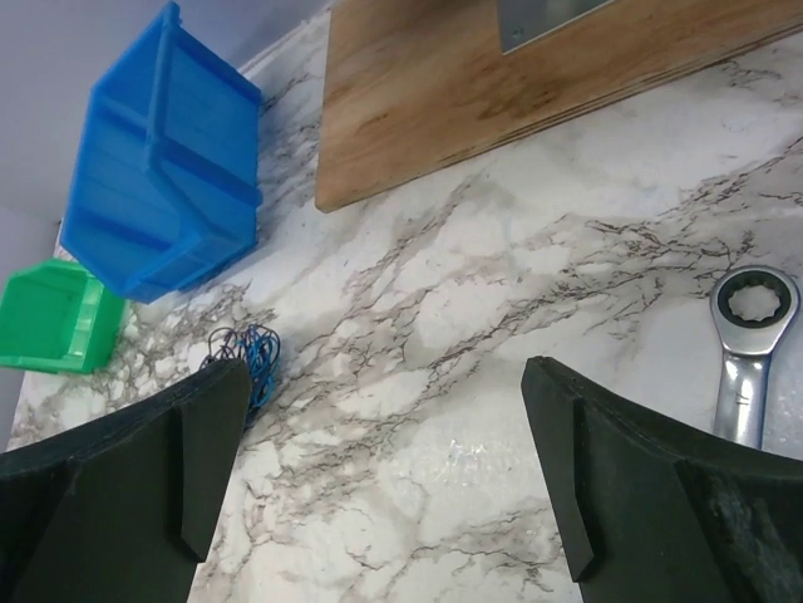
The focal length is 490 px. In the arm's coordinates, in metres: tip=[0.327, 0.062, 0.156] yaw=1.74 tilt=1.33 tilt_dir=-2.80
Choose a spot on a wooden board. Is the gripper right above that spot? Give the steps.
Wooden board: at (424, 93)
Where the gripper would land: (553, 427)
Error right in the image ≈ -0.056 m
Error up in the image ≈ 0.246 m
Image right, in the arm's axes = (cos(yaw), sin(yaw)) = (cos(1.74), sin(1.74)) = (-0.168, 0.986)
Image up, in the arm's axes = (-sin(yaw), cos(yaw)) = (-0.986, -0.168)
Move = error right × image right + error up × image up = -0.056 × (-0.168, 0.986) + 0.246 × (-0.986, -0.168) = (-0.233, -0.097) m
Target = tip + move = (0.327, 0.062) + (-0.233, -0.097) = (0.094, -0.035) m
Length of the move = √((-0.233)² + (-0.097)²) = 0.252 m
Lined up (within 0.02 m)? 0.252 ≥ 0.02, so no
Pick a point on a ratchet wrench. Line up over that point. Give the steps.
Ratchet wrench: at (748, 339)
Where the gripper would land: (553, 427)
Error right in the image ≈ 0.094 m
Error up in the image ≈ 0.026 m
Image right, in the arm's axes = (cos(yaw), sin(yaw)) = (cos(1.74), sin(1.74)) = (-0.168, 0.986)
Image up, in the arm's axes = (-sin(yaw), cos(yaw)) = (-0.986, -0.168)
Move = error right × image right + error up × image up = 0.094 × (-0.168, 0.986) + 0.026 × (-0.986, -0.168) = (-0.041, 0.088) m
Target = tip + move = (0.327, 0.062) + (-0.041, 0.088) = (0.286, 0.150) m
Length of the move = √((-0.041)² + 0.088²) = 0.097 m
Lined up already (within 0.02 m)? 0.097 ≥ 0.02, so no
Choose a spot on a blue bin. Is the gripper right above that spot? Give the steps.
Blue bin: at (168, 141)
Where the gripper would land: (553, 427)
Error right in the image ≈ -0.249 m
Error up in the image ≈ 0.240 m
Image right, in the arm's axes = (cos(yaw), sin(yaw)) = (cos(1.74), sin(1.74)) = (-0.168, 0.986)
Image up, in the arm's axes = (-sin(yaw), cos(yaw)) = (-0.986, -0.168)
Move = error right × image right + error up × image up = -0.249 × (-0.168, 0.986) + 0.240 × (-0.986, -0.168) = (-0.195, -0.286) m
Target = tip + move = (0.327, 0.062) + (-0.195, -0.286) = (0.132, -0.224) m
Length of the move = √((-0.195)² + (-0.286)²) = 0.346 m
Lined up (within 0.02 m)? 0.346 ≥ 0.02, so no
